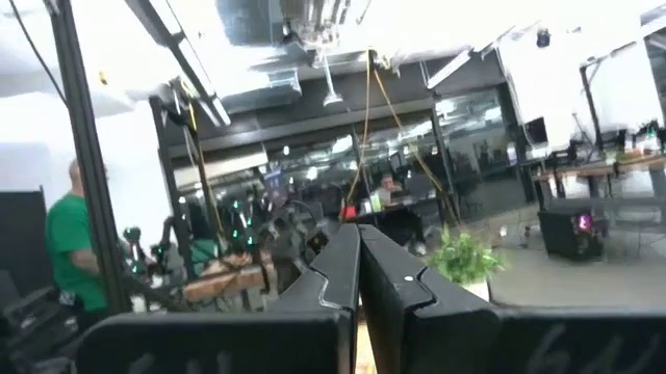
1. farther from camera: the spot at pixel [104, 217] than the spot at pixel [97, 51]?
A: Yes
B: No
B
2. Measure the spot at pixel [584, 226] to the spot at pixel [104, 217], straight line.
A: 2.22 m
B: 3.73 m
B
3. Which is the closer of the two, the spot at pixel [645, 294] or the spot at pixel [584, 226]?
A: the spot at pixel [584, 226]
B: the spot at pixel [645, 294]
B
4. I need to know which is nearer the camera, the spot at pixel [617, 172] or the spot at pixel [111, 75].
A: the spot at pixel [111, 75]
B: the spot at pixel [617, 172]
B
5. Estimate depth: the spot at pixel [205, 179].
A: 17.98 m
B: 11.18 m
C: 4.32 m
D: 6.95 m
C
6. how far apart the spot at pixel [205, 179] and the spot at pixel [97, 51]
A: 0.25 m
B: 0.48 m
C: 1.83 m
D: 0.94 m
C
